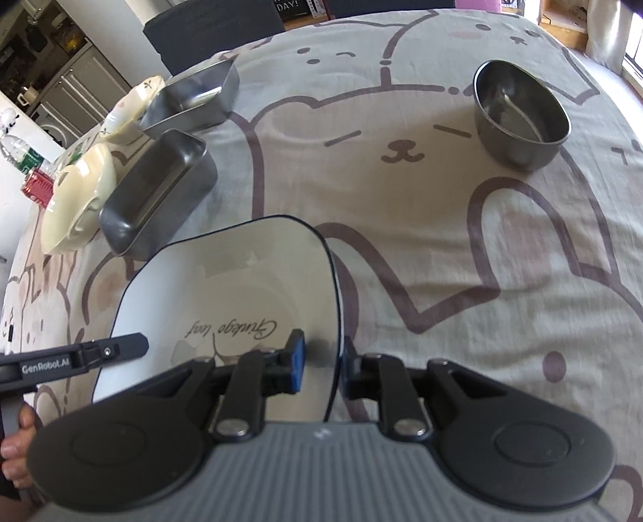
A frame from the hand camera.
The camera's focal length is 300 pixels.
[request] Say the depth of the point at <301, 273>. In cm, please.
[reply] around 16.0cm
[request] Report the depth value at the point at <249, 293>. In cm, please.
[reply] around 18.0cm
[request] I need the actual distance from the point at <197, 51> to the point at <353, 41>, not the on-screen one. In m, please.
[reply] around 0.648m
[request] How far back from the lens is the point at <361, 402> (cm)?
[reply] around 17.7cm
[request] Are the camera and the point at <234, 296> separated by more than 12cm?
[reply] yes
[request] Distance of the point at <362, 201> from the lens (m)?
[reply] around 0.229m
